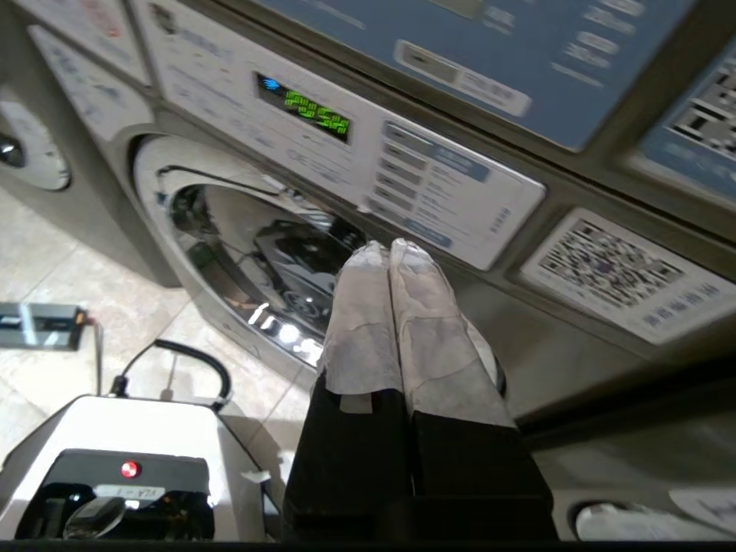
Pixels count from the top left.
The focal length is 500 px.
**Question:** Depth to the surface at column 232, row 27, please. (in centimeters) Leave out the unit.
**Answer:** 27.8

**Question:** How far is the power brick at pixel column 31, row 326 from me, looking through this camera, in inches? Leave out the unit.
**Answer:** 43.1

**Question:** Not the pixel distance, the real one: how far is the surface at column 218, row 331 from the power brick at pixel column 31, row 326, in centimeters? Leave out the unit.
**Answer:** 41.8

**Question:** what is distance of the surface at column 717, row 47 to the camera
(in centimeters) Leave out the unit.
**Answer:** 17.1

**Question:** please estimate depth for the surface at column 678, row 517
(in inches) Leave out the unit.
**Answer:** 19.0

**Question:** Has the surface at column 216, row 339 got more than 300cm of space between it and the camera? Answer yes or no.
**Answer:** no

